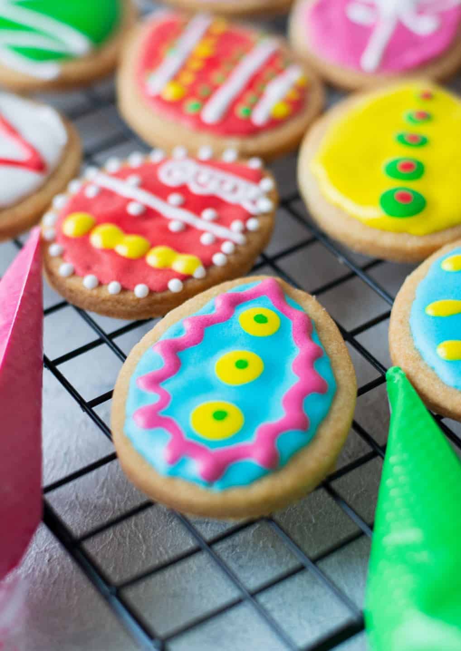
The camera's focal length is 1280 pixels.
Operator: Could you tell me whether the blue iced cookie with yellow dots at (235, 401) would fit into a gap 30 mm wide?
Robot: no
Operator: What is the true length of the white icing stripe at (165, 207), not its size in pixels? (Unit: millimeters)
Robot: roughly 46 mm
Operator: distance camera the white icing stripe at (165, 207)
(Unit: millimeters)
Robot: roughly 363 mm
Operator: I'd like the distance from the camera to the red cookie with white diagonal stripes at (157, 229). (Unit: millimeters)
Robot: roughly 358 mm
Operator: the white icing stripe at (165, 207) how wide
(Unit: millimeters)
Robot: roughly 4 mm
